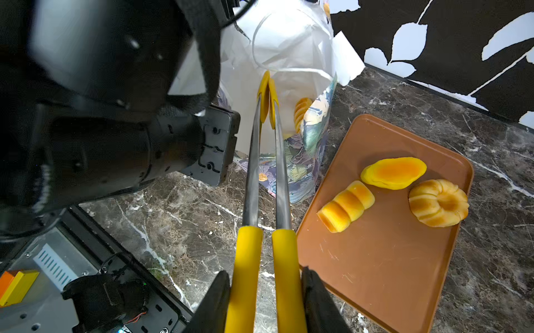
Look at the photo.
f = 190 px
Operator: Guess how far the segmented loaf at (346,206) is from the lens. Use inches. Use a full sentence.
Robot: The camera is separated from the segmented loaf at (346,206) by 13.2 in.
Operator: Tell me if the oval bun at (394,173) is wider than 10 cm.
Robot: no
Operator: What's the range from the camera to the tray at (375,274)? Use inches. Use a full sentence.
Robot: The tray at (375,274) appears at a camera distance of 14.3 in.
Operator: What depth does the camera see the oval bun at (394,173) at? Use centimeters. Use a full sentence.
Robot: The camera sees the oval bun at (394,173) at a depth of 37.9 cm.
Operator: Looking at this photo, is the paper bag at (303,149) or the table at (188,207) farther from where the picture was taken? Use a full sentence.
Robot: As for the paper bag at (303,149) and the table at (188,207), the farther away is the table.
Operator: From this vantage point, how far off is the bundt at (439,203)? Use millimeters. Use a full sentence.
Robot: In camera coordinates, the bundt at (439,203) has a depth of 365 mm.
